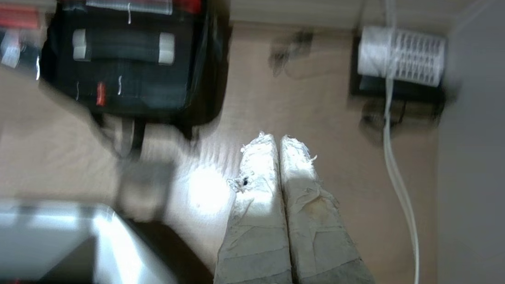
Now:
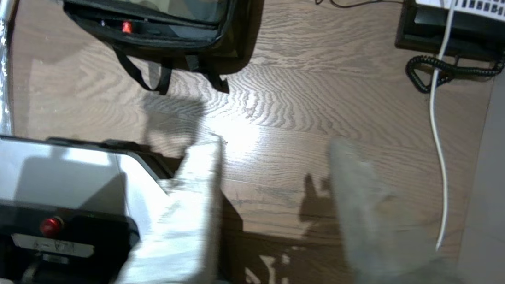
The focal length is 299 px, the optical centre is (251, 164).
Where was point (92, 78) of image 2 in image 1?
[63, 149]
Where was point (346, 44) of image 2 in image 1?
[304, 109]
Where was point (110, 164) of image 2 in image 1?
[81, 229]
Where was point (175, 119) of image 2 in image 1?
[147, 185]
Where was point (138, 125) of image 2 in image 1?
[109, 192]
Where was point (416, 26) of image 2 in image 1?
[361, 91]
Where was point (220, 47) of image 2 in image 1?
[189, 115]
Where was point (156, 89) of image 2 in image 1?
[127, 157]
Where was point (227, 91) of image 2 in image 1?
[197, 156]
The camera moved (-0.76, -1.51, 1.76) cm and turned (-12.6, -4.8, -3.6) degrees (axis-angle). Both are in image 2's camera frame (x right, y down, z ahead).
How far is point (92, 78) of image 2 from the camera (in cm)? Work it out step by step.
In image 1: (63, 149)
Lens distortion: small
Corrected for the turn = (63, 149) rotated by (12.6, 4.8, 3.6) degrees = (93, 72)
Disparity in y = 72 - 78 = -6 px, too small to triangulate
Estimated depth ~ 69.8 cm
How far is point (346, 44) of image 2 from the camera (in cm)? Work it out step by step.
In image 1: (304, 109)
Lens distortion: small
Corrected for the turn = (304, 109) rotated by (12.6, 4.8, 3.6) degrees = (341, 40)
Disparity in x = 341 - 346 = -5 px, too small to triangulate
Estimated depth ~ 65.1 cm
